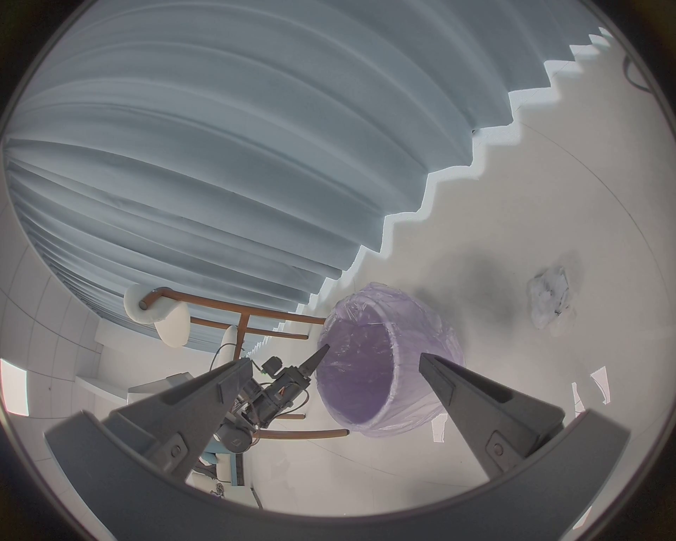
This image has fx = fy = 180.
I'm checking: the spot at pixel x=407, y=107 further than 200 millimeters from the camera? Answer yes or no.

Yes

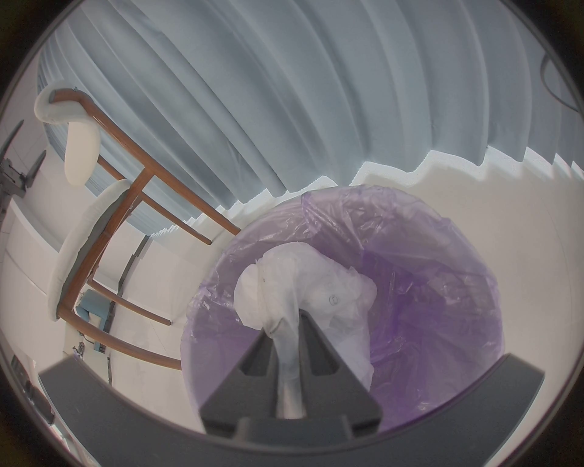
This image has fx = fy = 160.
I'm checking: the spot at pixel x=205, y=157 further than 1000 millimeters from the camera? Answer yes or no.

No

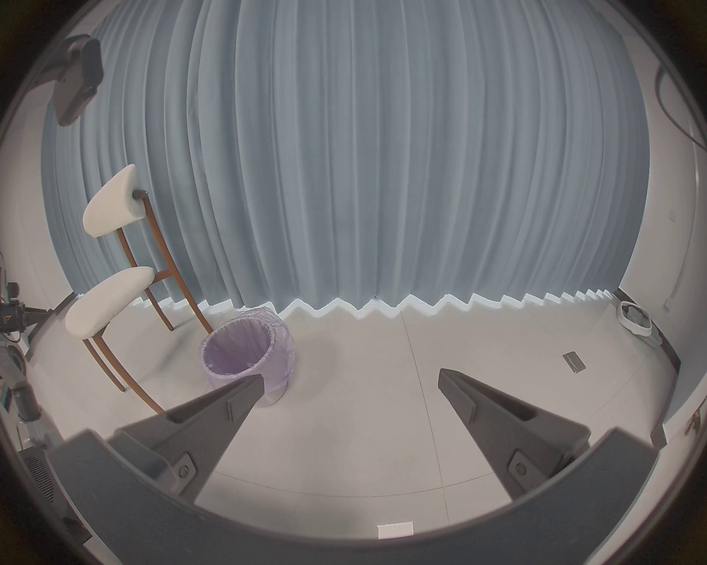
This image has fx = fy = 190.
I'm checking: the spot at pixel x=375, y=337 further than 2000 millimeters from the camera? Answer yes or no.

No

